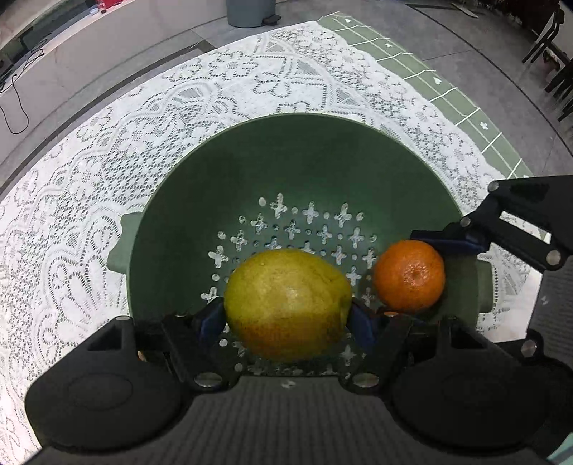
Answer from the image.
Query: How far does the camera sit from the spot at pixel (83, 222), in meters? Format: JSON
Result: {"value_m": 0.217}
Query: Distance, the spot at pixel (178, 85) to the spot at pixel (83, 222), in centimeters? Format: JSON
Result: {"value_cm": 20.1}
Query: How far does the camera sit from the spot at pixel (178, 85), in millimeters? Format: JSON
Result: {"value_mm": 278}
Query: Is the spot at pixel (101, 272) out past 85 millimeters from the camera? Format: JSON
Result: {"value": true}
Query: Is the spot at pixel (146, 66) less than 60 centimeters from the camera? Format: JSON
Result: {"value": false}
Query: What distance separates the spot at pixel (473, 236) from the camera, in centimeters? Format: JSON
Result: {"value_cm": 12.1}
